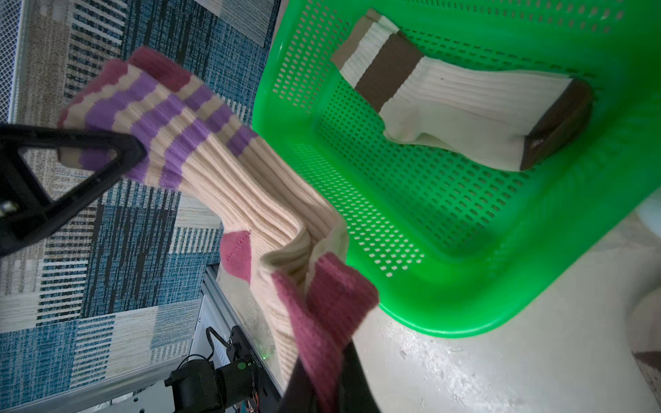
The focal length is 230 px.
Query: What's the range from the camera to pixel (358,278), in mm?
Result: 85 mm.
Query: For my depth test, please say which of pixel (270,155) and pixel (156,334) is the farther object.
Result: Pixel (156,334).
Query: quick q: pixel (405,228) under 370 mm from the cam? (Y/N)
Result: Y.
Query: Can you tell how far pixel (301,16) is from the camera, in mm?
Result: 314 mm.
Query: How do pixel (436,126) and pixel (588,245) compare, which is closer to the camera?
Result: Pixel (588,245).
Query: Please compute the straight-line distance between pixel (405,228) and pixel (358,278). [mm]
Result: 195 mm.
Query: Now find how far pixel (270,155) is from pixel (301,16). [mm]
Result: 240 mm.
